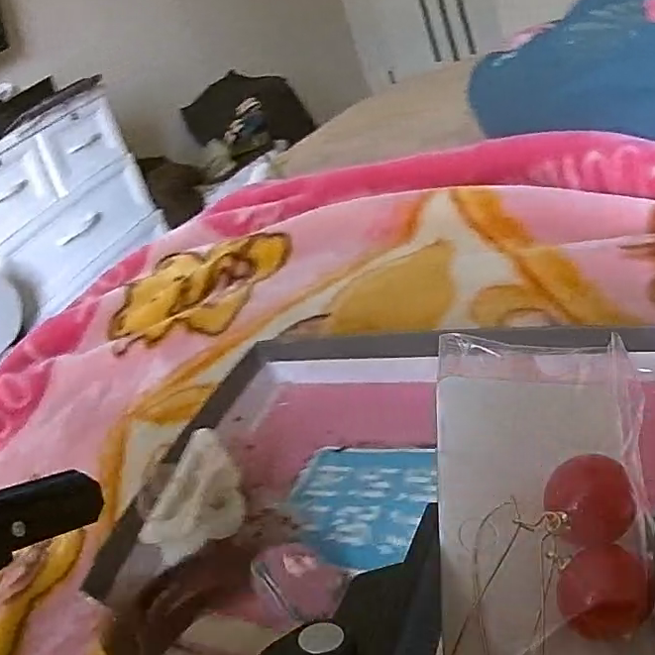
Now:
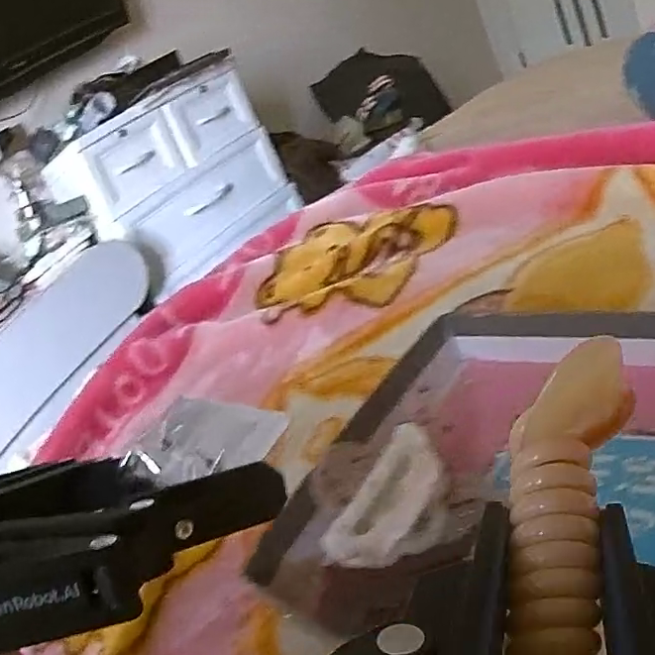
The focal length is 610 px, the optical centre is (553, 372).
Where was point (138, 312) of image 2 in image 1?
[11, 346]
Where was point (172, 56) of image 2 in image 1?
[47, 83]
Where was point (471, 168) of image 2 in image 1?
[306, 196]
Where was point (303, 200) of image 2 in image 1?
[167, 228]
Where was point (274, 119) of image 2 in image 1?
[145, 144]
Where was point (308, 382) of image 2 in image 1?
[148, 410]
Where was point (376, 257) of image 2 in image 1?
[215, 286]
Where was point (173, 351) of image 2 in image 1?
[35, 385]
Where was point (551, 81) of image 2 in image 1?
[404, 102]
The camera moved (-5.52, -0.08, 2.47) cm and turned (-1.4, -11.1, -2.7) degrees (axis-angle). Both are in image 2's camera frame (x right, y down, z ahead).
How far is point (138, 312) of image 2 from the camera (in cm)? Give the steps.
In image 1: (11, 346)
Lens distortion: too large to triangulate
Depth by eye ~ 116.0 cm
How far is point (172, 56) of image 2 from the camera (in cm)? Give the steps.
In image 1: (47, 83)
Lens distortion: too large to triangulate
Depth by eye ~ 127.0 cm
